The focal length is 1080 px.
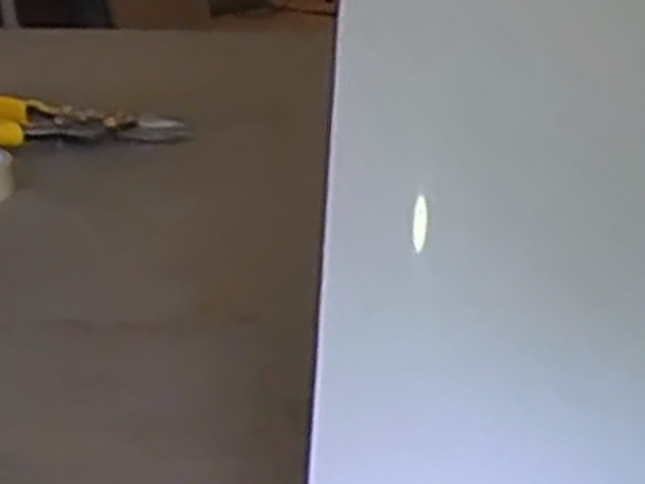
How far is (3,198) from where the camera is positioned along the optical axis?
85.3cm

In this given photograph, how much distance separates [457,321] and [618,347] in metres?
0.090

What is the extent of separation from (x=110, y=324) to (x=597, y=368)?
0.300 meters

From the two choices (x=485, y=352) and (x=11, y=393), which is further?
(x=11, y=393)

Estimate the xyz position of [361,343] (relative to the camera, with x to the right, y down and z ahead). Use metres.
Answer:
(0.016, 0.041, 0.440)

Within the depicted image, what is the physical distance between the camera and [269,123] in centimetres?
102.4

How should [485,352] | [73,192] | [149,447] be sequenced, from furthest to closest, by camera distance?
[73,192] > [149,447] > [485,352]

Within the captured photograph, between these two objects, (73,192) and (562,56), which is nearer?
(562,56)

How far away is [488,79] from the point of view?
550mm

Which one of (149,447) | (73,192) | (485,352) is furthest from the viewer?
(73,192)

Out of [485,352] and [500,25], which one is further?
[500,25]

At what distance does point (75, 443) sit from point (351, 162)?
20.0cm

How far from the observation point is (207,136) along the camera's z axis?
980 millimetres

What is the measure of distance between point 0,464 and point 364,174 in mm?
225

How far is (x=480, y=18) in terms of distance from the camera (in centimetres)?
55.3

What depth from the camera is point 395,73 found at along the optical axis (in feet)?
1.728

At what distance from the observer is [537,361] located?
50.6 centimetres

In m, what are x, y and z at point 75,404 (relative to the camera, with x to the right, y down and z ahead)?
(-0.130, 0.086, 0.579)

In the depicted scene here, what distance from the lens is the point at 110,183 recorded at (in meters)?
0.901

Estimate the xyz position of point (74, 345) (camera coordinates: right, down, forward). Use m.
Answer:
(-0.143, 0.060, 0.636)

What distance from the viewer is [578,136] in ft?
1.838

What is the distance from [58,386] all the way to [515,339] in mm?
252

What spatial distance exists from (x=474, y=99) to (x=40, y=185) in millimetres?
451
